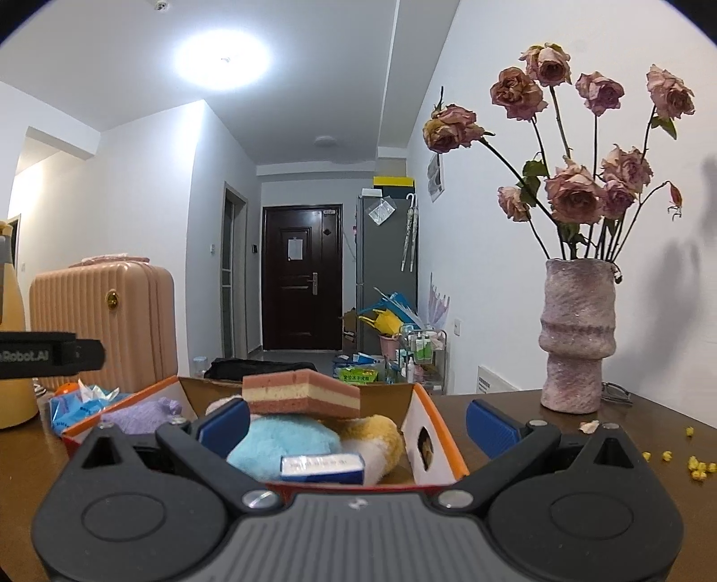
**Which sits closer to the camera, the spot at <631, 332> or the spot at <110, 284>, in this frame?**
the spot at <110, 284>

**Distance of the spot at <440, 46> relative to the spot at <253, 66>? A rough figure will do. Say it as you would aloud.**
five feet

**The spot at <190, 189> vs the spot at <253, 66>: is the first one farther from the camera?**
yep

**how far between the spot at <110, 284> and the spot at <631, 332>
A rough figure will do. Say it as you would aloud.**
three feet

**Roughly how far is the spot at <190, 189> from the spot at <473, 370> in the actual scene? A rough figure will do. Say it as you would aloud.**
eight feet

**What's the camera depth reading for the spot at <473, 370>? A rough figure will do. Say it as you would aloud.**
five feet

